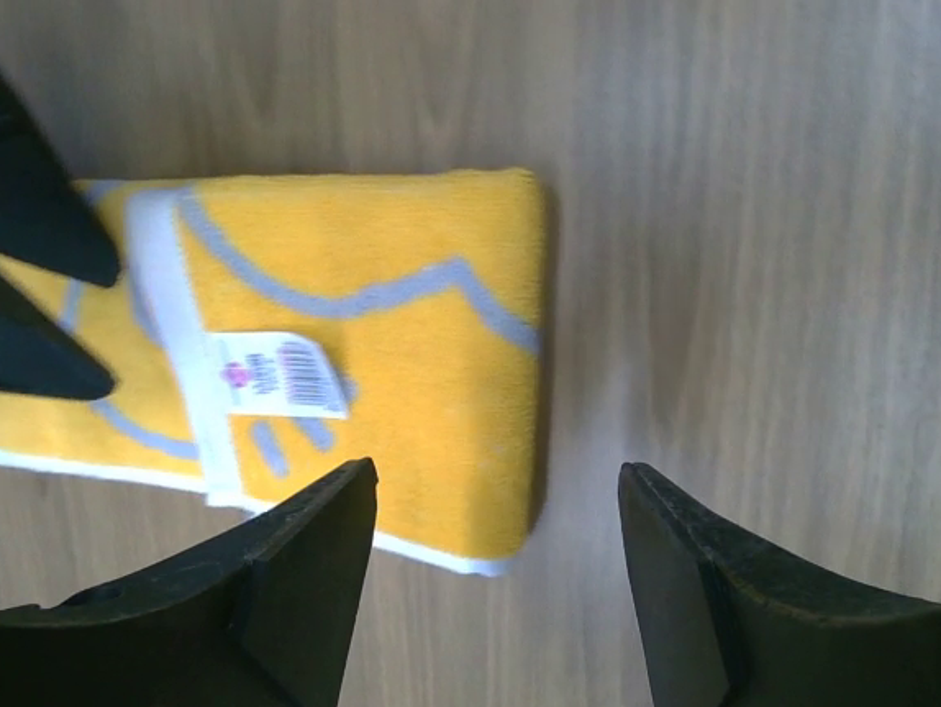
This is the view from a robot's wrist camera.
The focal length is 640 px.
1. Width across the white label, please. No need to be exact.
3 centimeters.
2. At what distance from the camera does the towel appear? No need to be exact.
20 centimeters.
